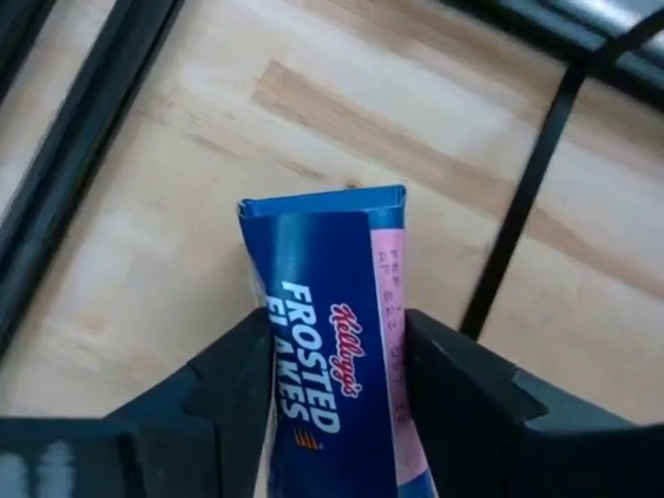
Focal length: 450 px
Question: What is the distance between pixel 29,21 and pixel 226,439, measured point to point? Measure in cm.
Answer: Straight line: 22.2 centimetres.

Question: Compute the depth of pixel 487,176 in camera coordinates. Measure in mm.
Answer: Maybe 237 millimetres.

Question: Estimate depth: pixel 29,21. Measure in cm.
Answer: Maybe 19.3 centimetres.

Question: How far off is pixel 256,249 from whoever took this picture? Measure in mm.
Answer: 91 millimetres from the camera.

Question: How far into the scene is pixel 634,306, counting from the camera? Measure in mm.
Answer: Maybe 247 millimetres.

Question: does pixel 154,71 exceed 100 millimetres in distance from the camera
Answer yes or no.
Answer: Yes

